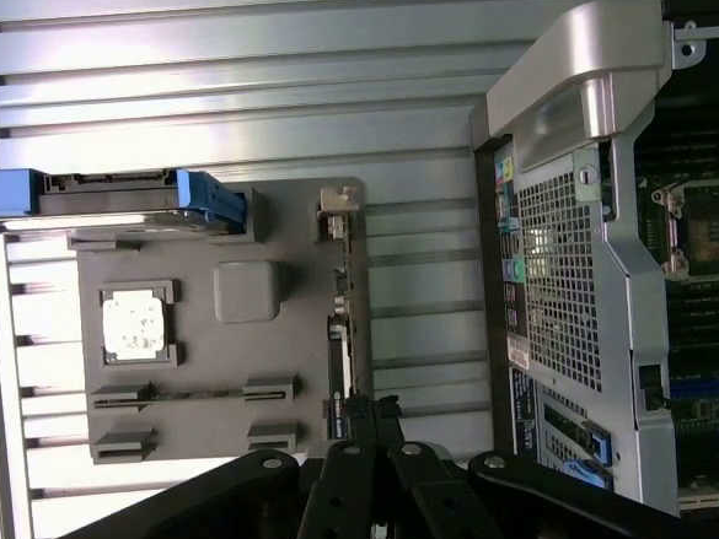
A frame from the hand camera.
ok so point column 502, row 484 and point column 53, row 274, which one is further away from the camera in this shot Point column 53, row 274.
ok so point column 606, row 44 and point column 55, row 285, which one is further away from the camera in this shot Point column 55, row 285.
ok so point column 645, row 93 and point column 484, row 165, which one is further away from the camera in this shot Point column 484, row 165.
So how far away from us is point column 180, row 82 in this picture? Roughly 36.4 centimetres.
distance from point column 645, row 93 to point column 180, row 82? Roughly 31.0 centimetres.
Say how far point column 55, row 285 is from point column 484, row 165. Roughly 33.8 centimetres.
